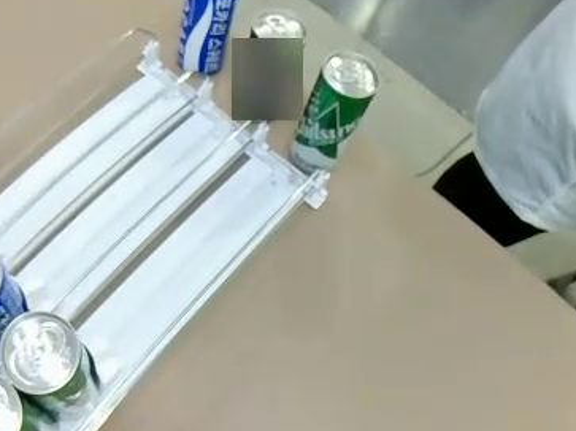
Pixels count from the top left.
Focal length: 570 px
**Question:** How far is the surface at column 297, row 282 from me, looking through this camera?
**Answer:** The distance from the camera to the surface at column 297, row 282 is 53.1 cm.

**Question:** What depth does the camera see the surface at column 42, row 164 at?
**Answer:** The distance from the camera to the surface at column 42, row 164 is 52.3 cm.

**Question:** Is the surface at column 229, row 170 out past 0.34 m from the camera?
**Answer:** yes

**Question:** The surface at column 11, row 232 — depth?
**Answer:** The depth of the surface at column 11, row 232 is 48.6 cm.

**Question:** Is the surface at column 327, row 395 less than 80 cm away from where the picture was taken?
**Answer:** yes

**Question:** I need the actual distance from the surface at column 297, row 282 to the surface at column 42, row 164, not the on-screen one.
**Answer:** The surface at column 297, row 282 and the surface at column 42, row 164 sit about 27.1 cm from each other.

